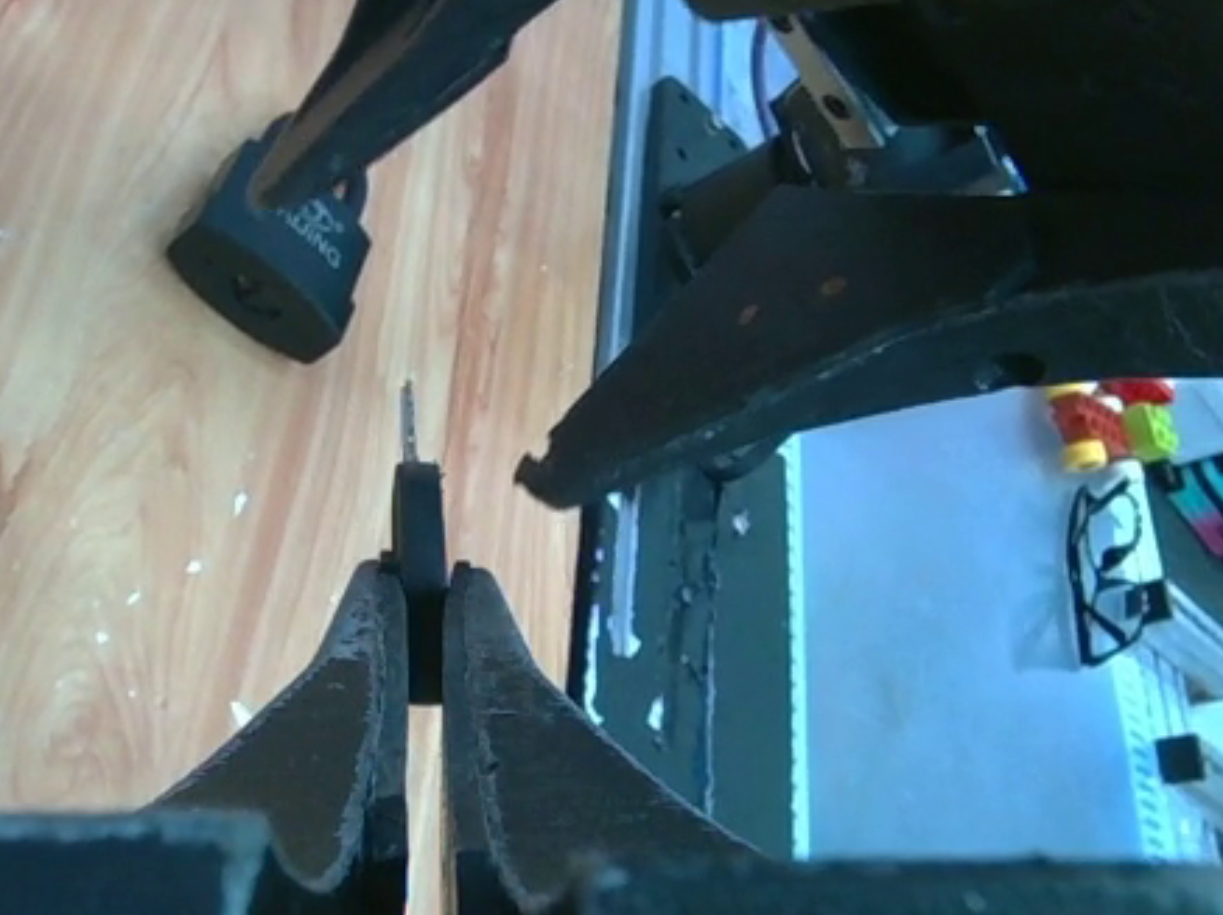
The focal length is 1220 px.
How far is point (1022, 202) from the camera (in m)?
0.178
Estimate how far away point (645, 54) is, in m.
0.610
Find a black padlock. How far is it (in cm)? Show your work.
Location: (267, 264)
Edges: (211, 185), (353, 290)
Size in the image = sqrt((353 - 211)**2 + (290 - 185)**2) = 177 px
Physical size ~ 5.2 cm
Depth = focal length * physical size / size in the image = 1220 * 5.2 / 177 = 35.8 cm
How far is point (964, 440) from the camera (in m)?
0.717
